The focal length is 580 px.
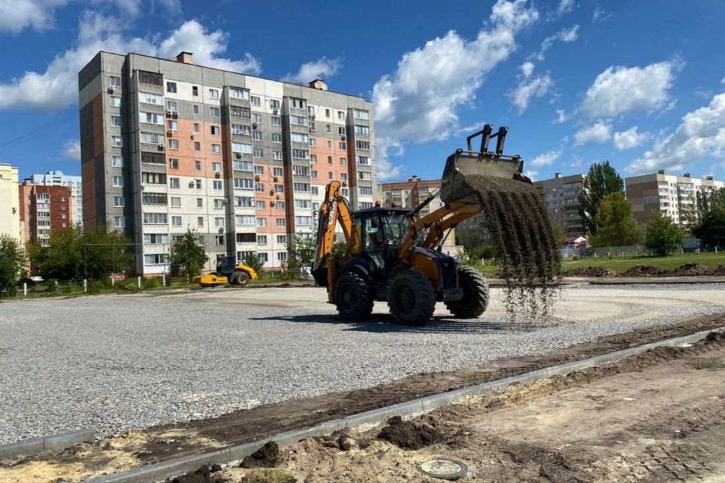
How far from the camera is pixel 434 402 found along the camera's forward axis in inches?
244

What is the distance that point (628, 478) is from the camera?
414 centimetres

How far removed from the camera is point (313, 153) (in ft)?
261

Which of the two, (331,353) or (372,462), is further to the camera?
(331,353)

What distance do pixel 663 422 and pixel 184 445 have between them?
14.4 ft

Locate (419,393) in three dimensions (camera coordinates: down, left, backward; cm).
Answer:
(175, -66, -669)

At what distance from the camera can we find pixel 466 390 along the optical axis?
6.56 m

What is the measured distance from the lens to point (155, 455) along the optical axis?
4.74 metres

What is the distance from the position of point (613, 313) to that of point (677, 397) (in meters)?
9.02

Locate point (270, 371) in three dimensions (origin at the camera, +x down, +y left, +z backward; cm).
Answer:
(191, 135, -848)

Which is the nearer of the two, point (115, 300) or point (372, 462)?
point (372, 462)

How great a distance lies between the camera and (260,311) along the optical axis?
19922 mm

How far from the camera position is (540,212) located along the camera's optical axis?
1196cm

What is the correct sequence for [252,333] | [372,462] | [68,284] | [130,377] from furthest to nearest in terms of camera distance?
[68,284] → [252,333] → [130,377] → [372,462]

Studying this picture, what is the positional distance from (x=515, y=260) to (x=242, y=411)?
6968mm

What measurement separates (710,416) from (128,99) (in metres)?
67.5

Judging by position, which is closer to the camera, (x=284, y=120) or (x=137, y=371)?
(x=137, y=371)

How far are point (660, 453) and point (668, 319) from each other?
367 inches

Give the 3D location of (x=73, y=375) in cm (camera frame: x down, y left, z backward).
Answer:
(201, 433, -867)

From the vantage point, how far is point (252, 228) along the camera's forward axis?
2837 inches

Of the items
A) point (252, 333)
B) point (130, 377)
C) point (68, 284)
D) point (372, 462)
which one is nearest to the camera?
point (372, 462)

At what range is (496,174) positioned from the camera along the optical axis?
12477mm

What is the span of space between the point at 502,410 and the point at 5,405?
18.8 feet
